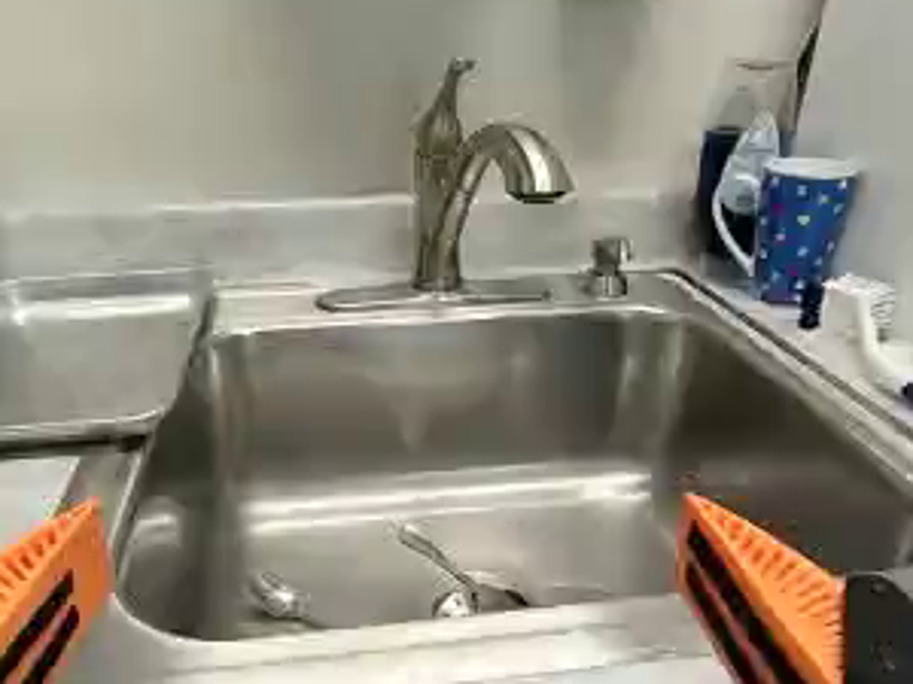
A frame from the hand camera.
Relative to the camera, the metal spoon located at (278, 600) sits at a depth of 67.9 centimeters.
